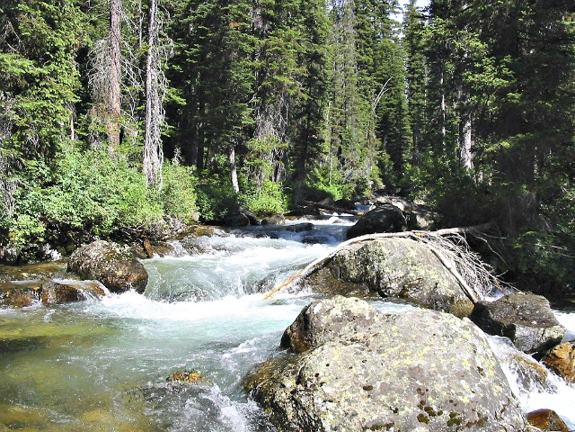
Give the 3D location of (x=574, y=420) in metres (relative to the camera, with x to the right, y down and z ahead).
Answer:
(4.18, 2.98, 6.46)

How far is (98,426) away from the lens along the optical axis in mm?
5164

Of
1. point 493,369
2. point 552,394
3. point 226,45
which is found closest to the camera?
point 493,369

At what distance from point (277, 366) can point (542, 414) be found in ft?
12.5

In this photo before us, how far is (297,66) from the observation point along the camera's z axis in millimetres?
31328

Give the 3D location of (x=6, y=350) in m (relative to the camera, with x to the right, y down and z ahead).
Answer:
(-4.64, 2.22, 7.32)

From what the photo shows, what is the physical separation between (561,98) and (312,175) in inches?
1063

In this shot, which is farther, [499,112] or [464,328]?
[499,112]

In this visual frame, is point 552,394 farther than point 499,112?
No

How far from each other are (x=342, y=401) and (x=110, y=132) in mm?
15928

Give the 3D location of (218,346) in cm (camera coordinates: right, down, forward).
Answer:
(-125, 237, 804)

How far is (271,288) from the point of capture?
40.9 ft

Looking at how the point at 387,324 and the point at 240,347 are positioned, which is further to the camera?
the point at 240,347

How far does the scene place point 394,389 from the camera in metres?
5.16

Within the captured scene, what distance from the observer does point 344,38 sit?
153ft

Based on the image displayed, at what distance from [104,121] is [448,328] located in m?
16.3

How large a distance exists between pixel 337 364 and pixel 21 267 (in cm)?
1024

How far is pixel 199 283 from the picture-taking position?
1244cm

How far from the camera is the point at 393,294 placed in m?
11.4

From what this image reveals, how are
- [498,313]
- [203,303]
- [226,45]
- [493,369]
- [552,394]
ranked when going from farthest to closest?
[226,45]
[203,303]
[498,313]
[552,394]
[493,369]

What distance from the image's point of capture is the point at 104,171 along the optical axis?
48.8 feet

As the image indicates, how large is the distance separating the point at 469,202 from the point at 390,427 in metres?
11.5

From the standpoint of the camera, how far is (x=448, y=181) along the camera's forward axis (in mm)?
15469
